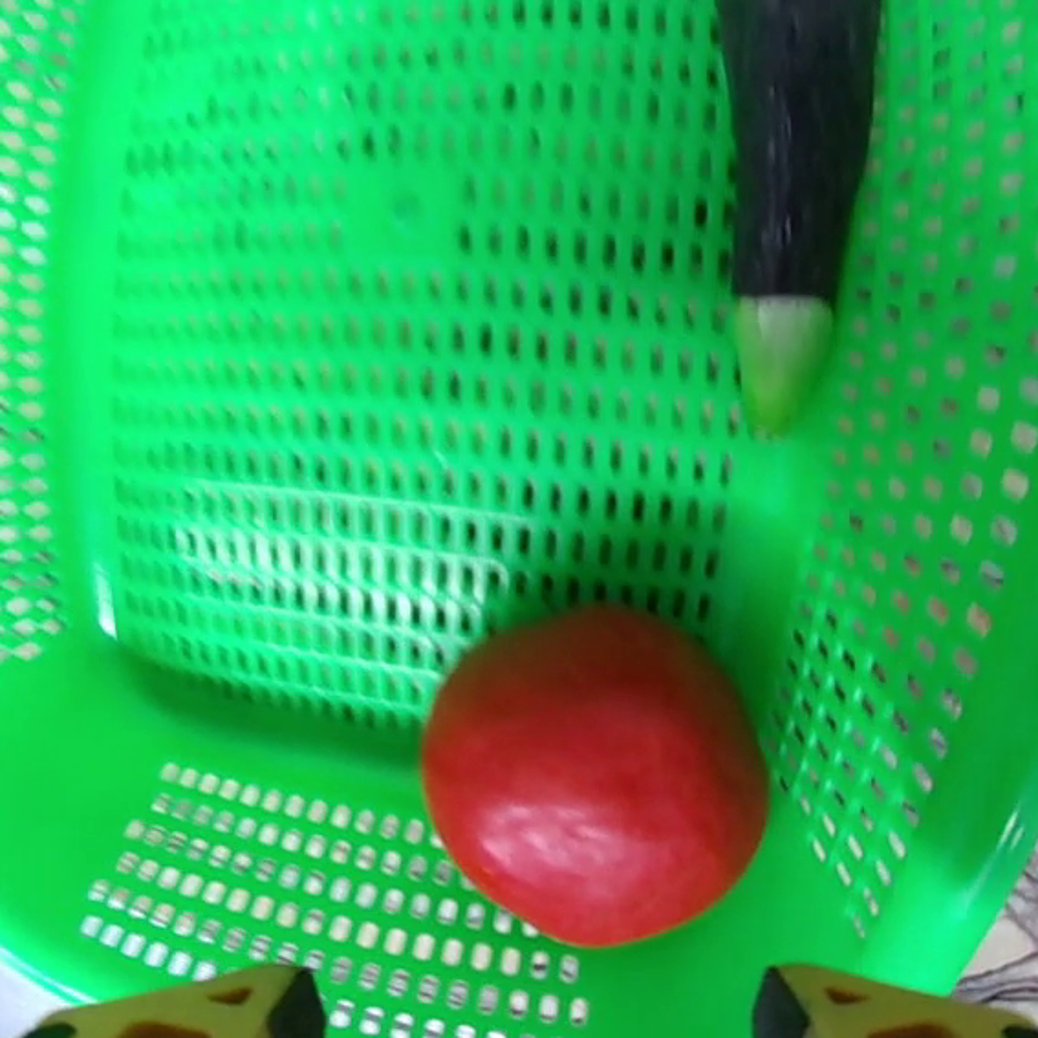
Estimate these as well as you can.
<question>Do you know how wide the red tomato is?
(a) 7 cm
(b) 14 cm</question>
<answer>(a) 7 cm</answer>
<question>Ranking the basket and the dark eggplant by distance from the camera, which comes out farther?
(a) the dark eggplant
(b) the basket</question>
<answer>(b) the basket</answer>
